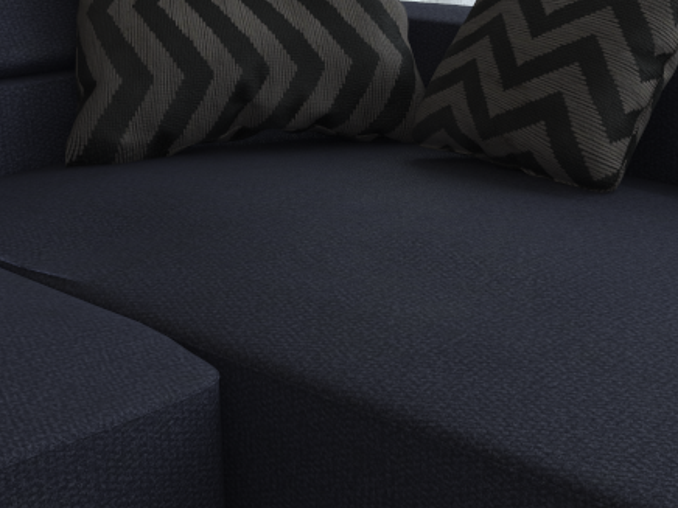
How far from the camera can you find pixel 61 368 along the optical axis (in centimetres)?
139

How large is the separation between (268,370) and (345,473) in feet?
0.43

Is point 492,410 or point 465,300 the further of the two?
point 465,300

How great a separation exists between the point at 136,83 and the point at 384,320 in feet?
2.75

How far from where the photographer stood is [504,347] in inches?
52.7

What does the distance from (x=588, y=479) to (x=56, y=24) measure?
1406 mm

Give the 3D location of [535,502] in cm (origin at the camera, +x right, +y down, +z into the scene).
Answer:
(16, 20, 115)

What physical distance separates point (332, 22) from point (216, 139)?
0.26m

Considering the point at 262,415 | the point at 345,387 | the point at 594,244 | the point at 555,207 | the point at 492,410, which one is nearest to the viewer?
the point at 492,410

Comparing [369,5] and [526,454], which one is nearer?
[526,454]

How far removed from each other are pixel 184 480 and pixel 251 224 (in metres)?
0.43

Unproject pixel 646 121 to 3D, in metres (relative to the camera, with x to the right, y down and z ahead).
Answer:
(0.42, -0.18, 1.86)

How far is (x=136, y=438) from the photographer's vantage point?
132 centimetres

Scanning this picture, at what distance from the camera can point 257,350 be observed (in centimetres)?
141

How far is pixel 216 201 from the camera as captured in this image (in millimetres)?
1831

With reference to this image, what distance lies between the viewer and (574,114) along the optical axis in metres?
1.84

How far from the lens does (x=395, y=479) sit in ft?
4.18

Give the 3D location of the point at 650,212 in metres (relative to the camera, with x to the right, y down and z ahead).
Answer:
(0.40, -0.05, 1.74)

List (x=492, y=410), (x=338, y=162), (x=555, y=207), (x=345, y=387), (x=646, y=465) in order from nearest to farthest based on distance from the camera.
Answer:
(x=646, y=465), (x=492, y=410), (x=345, y=387), (x=555, y=207), (x=338, y=162)

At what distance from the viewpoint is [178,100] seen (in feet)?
6.94

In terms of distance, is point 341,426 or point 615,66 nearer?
point 341,426

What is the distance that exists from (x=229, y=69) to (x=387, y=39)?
27 cm

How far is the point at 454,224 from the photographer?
1.67 meters
